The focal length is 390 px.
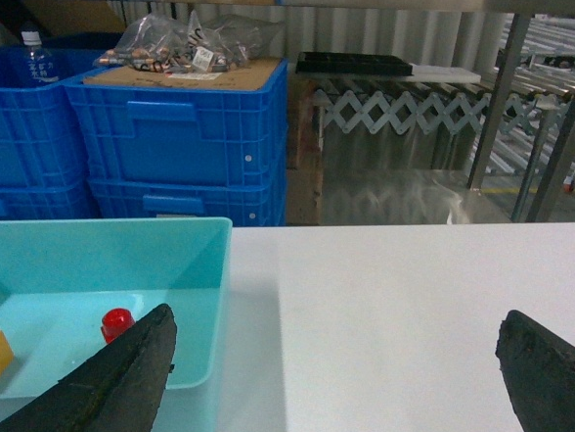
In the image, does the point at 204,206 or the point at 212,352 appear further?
the point at 204,206

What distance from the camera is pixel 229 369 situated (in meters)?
0.391

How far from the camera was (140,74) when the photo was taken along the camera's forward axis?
2.451 ft

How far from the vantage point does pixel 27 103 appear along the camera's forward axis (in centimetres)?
59.0

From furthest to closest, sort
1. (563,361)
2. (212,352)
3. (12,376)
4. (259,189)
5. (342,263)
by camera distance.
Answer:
(259,189) > (342,263) > (12,376) > (212,352) > (563,361)

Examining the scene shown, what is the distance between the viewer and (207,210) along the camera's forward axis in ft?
2.269

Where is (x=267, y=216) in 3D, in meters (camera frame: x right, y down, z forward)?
(-0.038, 0.003, 0.730)

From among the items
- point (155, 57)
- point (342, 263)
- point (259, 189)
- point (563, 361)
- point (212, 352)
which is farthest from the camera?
point (155, 57)

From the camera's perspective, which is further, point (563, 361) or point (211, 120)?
point (211, 120)

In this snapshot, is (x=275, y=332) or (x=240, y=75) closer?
(x=275, y=332)

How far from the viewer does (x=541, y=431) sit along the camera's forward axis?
8.2 centimetres

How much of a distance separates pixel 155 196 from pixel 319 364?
0.428 m

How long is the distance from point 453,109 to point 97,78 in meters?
1.341

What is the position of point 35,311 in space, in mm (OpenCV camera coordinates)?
(-296, 112, 464)

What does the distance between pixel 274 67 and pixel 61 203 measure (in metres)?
0.497

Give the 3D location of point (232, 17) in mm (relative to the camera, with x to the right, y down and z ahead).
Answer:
(-123, -440, 892)

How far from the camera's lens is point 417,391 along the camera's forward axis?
14.70 inches

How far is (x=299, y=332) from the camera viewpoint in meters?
0.440

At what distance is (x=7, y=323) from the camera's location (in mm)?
446

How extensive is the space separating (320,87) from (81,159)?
41.79 inches

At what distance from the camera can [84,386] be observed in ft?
0.232

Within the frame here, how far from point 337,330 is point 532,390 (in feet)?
1.220

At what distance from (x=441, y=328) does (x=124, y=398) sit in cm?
44.2
